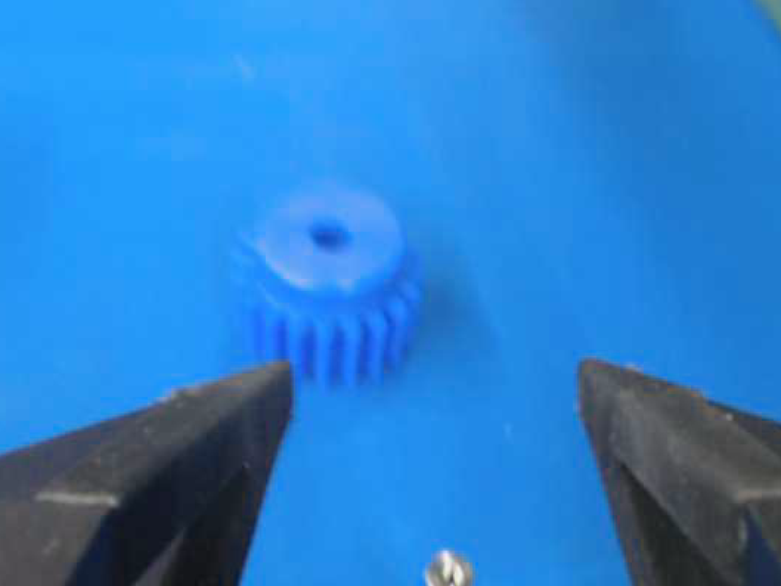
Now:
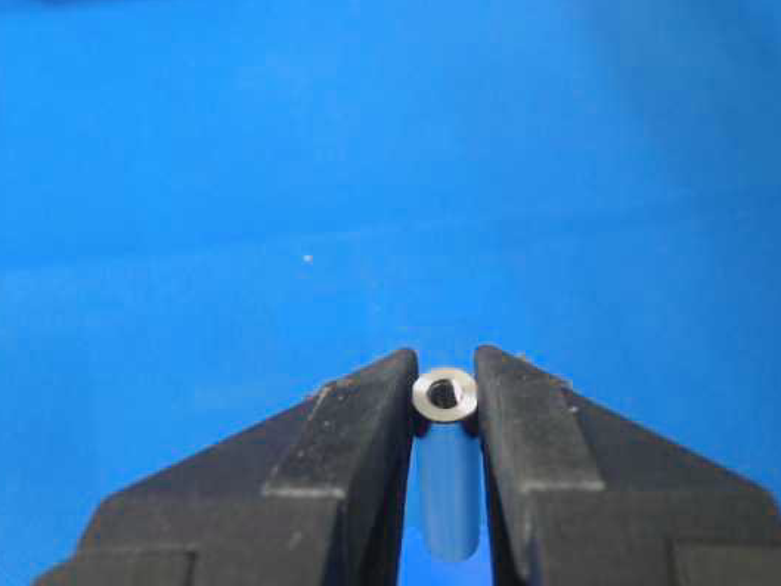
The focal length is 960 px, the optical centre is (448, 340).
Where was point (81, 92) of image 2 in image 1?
out of view
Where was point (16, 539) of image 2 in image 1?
[1, 242]
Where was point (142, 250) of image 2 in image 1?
[116, 74]
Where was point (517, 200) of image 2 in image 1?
[415, 68]
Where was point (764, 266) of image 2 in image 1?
[595, 123]
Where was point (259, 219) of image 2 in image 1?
[211, 63]
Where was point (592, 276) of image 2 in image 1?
[466, 120]
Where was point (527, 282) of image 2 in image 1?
[416, 119]
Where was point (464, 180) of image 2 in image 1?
[375, 53]
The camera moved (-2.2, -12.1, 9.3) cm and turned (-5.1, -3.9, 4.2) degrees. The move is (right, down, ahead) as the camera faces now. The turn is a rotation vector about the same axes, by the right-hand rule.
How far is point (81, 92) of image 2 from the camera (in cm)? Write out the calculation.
Same point in image 1: out of view, so can't triangulate
Depth ~ 41.2 cm
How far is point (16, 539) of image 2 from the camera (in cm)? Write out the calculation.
Same point in image 1: (1, 242)
Lens distortion: small
Corrected for the turn = (1, 242) rotated by (5.1, 3.9, -4.2) degrees = (65, 189)
Shift in y = 189 - 539 = -350 px
Pixels from centre = 189 - 340 = -151 px
Depth = (focal length * move down - pixels from centre * move ahead) / shift = (960 * (-12.1) - (-151) * 9.3) / (-350) = (-11616 - (-1404.3)) / (-350) = -10211.7 / (-350) = 29.2 cm
